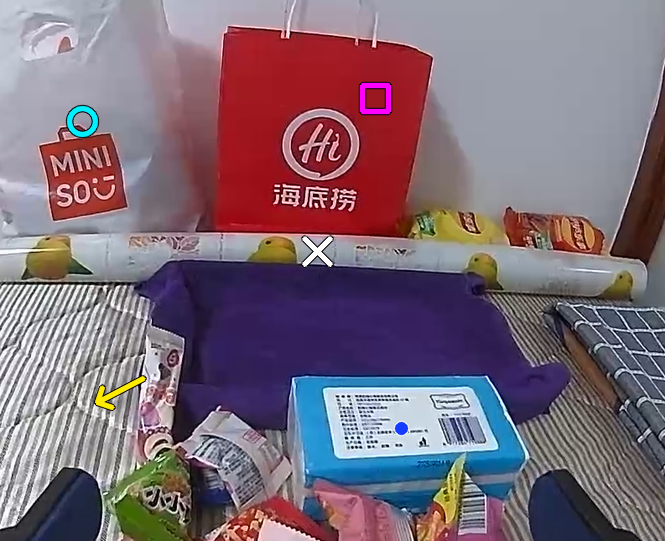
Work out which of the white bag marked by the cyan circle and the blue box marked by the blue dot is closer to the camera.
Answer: The blue box.
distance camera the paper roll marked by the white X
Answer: Approximately 0.565 m.
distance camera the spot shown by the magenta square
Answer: Approximately 0.545 m.
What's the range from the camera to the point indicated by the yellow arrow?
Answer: Approximately 0.386 m.
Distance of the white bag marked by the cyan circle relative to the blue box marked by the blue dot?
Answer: Approximately 0.422 m.
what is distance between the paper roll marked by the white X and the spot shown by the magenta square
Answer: Approximately 0.183 m.
